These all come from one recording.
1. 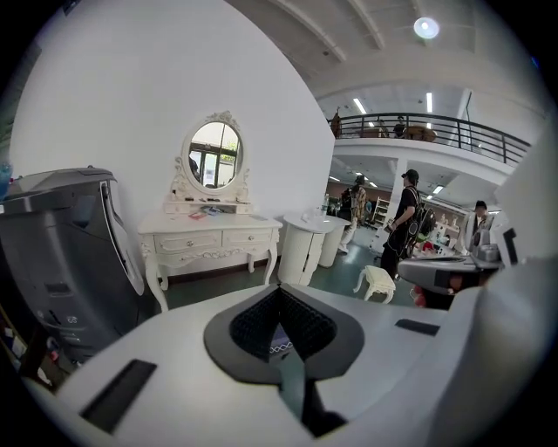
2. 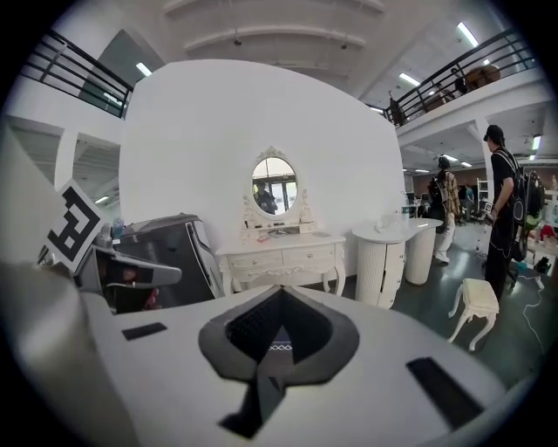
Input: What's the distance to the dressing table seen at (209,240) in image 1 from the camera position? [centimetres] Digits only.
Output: 76.8
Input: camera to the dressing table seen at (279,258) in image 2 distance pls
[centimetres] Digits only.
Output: 94.4
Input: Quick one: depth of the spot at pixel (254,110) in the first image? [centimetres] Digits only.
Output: 98.7
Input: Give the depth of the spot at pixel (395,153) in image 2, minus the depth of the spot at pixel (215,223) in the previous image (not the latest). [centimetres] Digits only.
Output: 49.9
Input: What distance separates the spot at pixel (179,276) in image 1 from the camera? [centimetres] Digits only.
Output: 107.2
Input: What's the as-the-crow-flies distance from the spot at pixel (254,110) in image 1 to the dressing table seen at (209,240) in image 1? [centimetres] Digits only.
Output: 118.1
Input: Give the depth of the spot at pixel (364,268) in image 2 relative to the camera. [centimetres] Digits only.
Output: 103.5
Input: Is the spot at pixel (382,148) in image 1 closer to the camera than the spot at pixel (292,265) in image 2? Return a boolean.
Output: False
